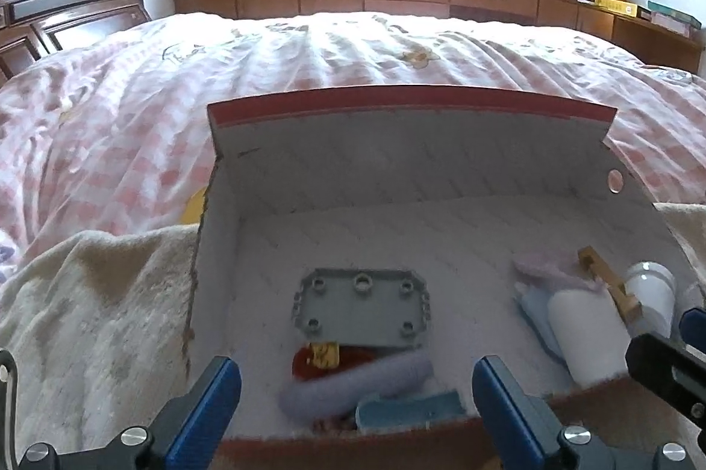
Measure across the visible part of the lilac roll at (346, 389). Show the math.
Physical size ≈ 7.3 cm
Endpoints: (281, 409), (432, 365)
Size in pixels = √((432 - 281)² + (409 - 365)²) = 157 px
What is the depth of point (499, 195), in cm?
26.7
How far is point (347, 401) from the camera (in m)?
0.151
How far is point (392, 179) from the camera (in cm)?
24.5
